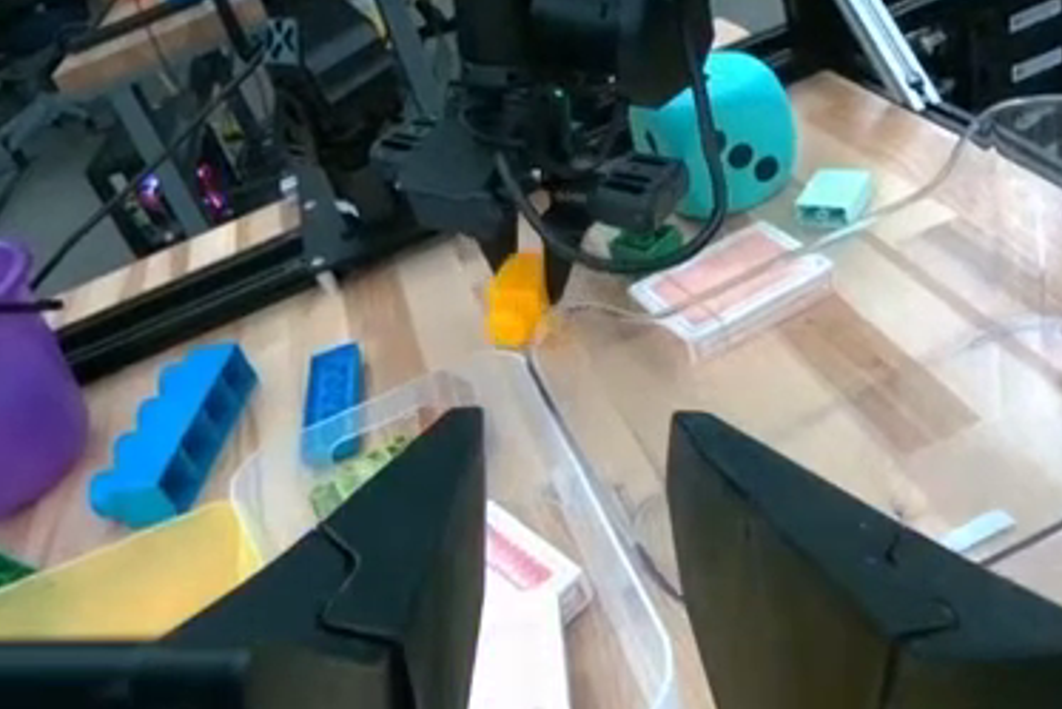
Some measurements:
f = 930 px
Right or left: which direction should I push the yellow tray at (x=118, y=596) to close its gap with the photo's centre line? right
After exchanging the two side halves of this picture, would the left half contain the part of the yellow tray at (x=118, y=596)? no
